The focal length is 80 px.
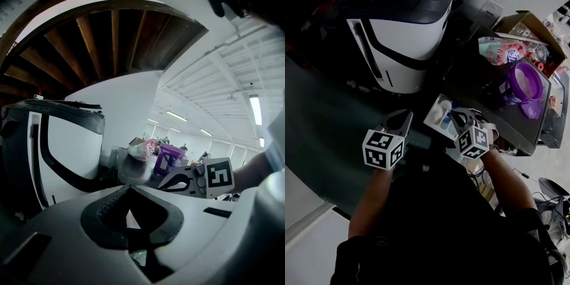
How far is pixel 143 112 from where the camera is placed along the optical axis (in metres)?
1.688

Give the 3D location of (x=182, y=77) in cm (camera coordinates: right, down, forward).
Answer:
(100.4, -154.6, 168.9)

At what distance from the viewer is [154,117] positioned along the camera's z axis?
4.659 meters

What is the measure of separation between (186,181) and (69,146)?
0.473 m

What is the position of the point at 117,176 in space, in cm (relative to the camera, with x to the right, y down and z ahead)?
(-9.4, 13.6, 30.6)

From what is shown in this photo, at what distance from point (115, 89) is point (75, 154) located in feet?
4.987

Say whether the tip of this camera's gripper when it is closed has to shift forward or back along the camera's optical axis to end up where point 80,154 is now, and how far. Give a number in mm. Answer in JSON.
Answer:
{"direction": "forward", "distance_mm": 236}

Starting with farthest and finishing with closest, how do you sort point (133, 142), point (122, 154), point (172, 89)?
point (172, 89) > point (133, 142) > point (122, 154)

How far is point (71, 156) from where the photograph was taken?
0.312 m

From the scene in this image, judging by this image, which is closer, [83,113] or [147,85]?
[83,113]

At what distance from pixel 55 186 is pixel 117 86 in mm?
1724

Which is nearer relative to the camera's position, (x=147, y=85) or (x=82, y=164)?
(x=82, y=164)

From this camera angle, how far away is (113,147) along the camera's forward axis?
1287 millimetres

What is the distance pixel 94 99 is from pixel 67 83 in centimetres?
56.2

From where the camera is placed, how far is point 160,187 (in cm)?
22.8

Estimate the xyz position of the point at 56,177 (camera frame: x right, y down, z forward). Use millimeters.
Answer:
(-406, 173, 265)

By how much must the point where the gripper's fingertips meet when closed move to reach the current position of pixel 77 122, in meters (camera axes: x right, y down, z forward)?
(-0.274, -0.146, 0.191)

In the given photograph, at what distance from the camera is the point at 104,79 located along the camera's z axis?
1.243 metres

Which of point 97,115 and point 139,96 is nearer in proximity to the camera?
point 97,115

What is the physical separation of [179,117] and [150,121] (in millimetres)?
1529

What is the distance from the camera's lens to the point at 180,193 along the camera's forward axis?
0.197m

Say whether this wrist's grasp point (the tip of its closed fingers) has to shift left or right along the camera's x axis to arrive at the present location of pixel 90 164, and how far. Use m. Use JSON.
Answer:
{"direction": "left", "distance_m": 0.276}

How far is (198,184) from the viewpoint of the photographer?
0.595ft

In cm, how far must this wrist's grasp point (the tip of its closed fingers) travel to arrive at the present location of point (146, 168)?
38.9

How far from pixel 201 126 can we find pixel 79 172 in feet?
18.187

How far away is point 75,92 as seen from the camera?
3.766 ft

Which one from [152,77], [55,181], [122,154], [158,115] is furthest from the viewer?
[158,115]
